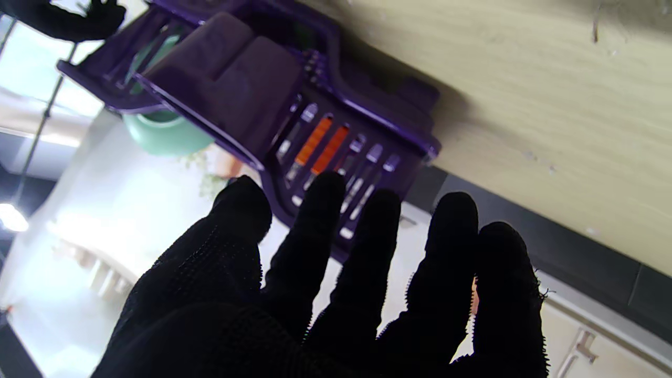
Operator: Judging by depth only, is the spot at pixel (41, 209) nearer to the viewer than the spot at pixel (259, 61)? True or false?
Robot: False
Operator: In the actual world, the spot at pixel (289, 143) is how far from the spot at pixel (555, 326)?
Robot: About 58.5 cm, straight-line.
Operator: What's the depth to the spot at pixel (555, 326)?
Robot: Roughly 51.8 cm from the viewpoint.
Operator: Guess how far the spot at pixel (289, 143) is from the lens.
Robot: Roughly 30.2 cm.
